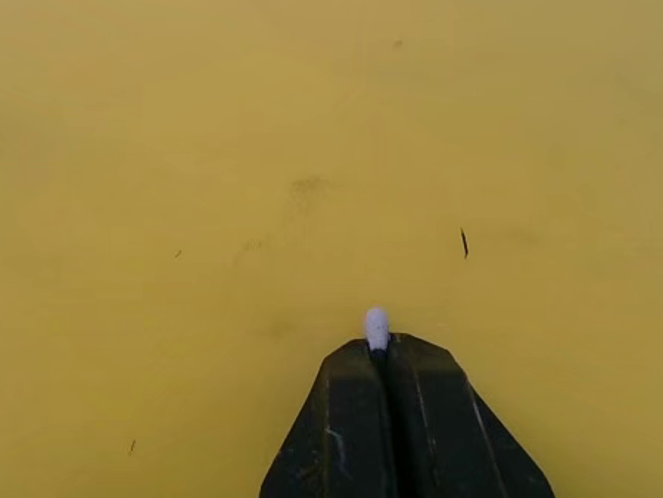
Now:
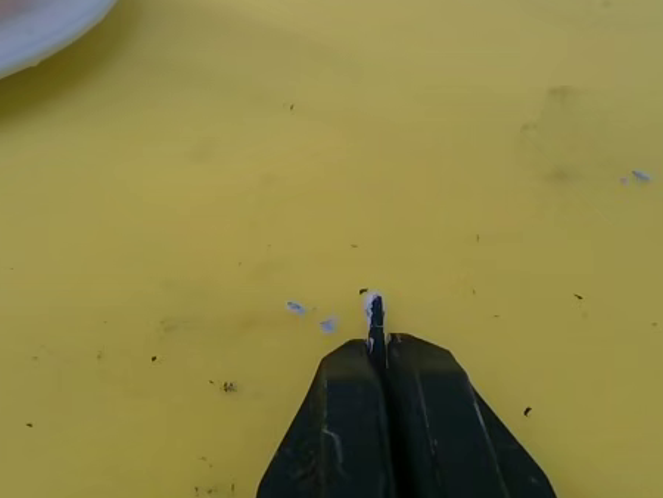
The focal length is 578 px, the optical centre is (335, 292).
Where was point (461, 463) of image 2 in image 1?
on the gripper
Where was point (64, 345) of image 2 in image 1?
out of view
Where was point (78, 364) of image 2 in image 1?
out of view
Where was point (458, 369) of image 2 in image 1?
on the gripper
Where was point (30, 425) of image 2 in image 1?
out of view
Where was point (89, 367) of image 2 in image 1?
out of view
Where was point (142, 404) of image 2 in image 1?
out of view
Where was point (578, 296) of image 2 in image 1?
out of view
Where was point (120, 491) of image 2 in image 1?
out of view
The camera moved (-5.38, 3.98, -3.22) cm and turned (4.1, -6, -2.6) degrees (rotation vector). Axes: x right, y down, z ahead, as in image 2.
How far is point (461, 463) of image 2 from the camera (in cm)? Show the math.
In image 1: it moves with the camera, so can't triangulate
Depth ≈ 6.6 cm
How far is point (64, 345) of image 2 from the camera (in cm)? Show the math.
In image 1: out of view, so can't triangulate
Depth ≈ 10.7 cm
